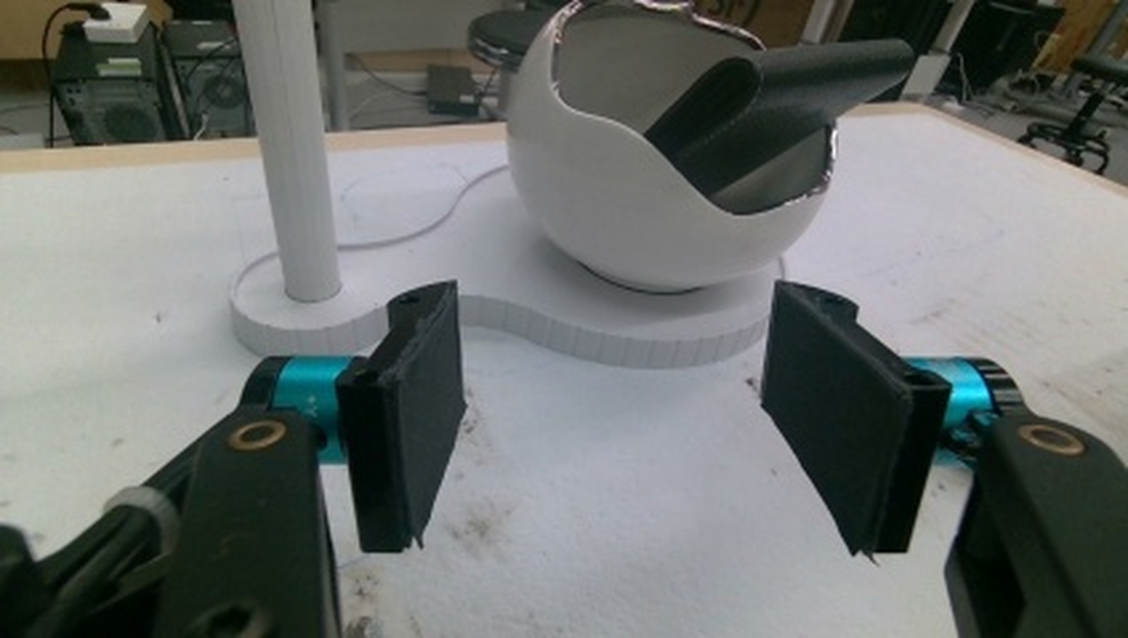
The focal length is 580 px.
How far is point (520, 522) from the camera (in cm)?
17.3
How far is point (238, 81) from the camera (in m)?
1.357
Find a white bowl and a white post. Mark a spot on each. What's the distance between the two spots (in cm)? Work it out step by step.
White bowl: at (615, 59), depth ≈ 26.3 cm
White post: at (288, 51), depth ≈ 16.7 cm
Gap in the image plane ≈ 11.1 cm
Depth gap = 26.3 − 16.7 = 9.6 cm
Distance = √(gap in the image plane² + depth gap²) = √(11.1² + 9.6²) = 14.7 cm
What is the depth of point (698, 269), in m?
0.219
